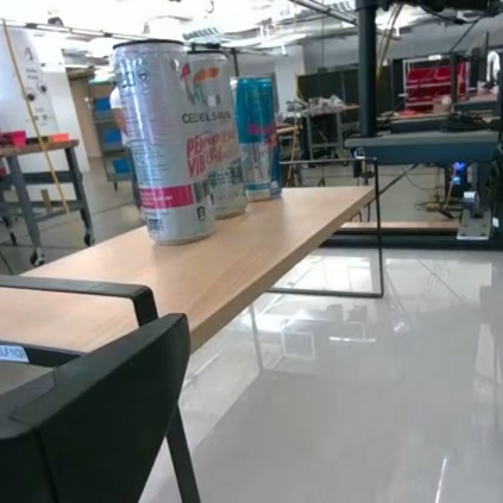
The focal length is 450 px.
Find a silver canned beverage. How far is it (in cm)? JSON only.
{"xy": [173, 140], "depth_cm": 35.2}
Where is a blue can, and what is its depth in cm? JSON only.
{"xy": [254, 112], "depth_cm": 49.6}
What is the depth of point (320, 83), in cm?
397.3
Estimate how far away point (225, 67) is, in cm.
43.4
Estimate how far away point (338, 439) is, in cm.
36.1
